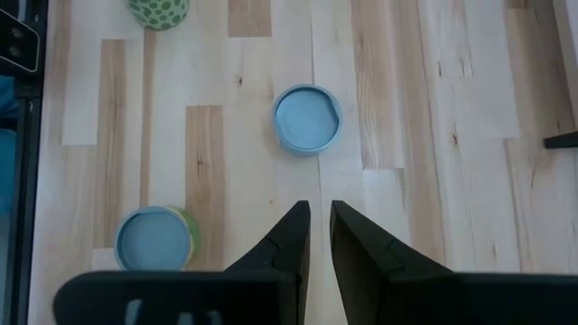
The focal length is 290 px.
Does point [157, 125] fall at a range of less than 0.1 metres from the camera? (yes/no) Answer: No.
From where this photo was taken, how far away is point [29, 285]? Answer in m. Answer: Looks like 0.269 metres.
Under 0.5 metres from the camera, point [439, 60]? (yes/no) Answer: Yes.
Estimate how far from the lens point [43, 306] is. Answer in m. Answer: Depth: 0.266 metres.
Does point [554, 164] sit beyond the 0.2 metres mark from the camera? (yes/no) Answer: Yes.
